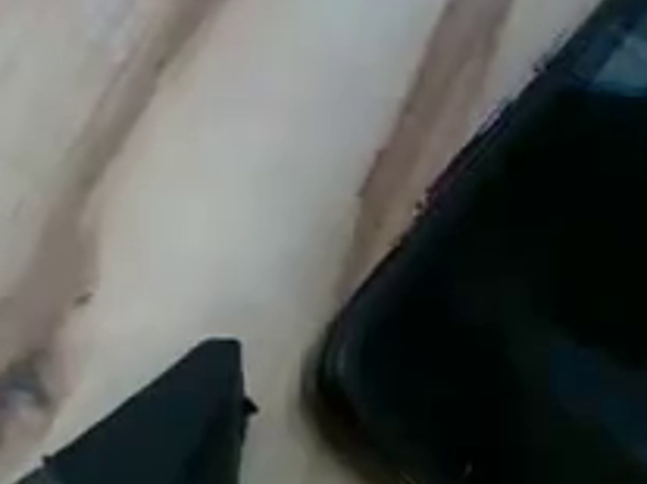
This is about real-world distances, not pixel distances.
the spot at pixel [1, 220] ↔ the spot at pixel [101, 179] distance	13 mm
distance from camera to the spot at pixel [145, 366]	114 mm
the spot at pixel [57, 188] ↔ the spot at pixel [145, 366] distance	24 mm
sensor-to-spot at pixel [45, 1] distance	126 mm
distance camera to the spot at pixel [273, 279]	123 mm
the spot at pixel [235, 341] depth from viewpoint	109 mm
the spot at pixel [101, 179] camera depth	120 mm
